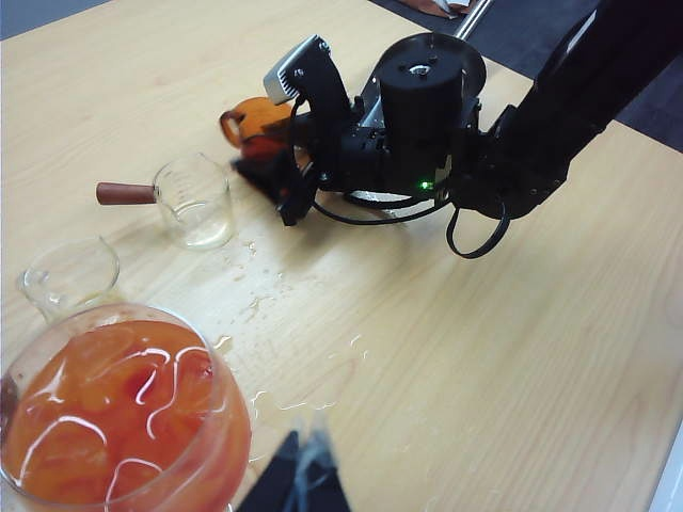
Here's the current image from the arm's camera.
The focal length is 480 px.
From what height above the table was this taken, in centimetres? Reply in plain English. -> It's 34.9 cm up.
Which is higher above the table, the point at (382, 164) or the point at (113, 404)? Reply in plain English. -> It's the point at (113, 404).
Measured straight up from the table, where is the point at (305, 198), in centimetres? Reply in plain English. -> It's 4.1 cm up.
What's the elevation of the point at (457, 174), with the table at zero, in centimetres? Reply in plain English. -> Its height is 9.5 cm.
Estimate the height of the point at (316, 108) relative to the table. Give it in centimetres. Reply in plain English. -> It's 10.4 cm up.
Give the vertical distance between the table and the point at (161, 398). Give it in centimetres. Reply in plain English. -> It's 18.2 cm up.
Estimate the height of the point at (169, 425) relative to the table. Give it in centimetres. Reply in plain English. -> It's 18.3 cm up.
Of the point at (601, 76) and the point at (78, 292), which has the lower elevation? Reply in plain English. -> It's the point at (78, 292).
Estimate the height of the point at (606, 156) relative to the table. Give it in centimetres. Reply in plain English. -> It's 0.0 cm up.
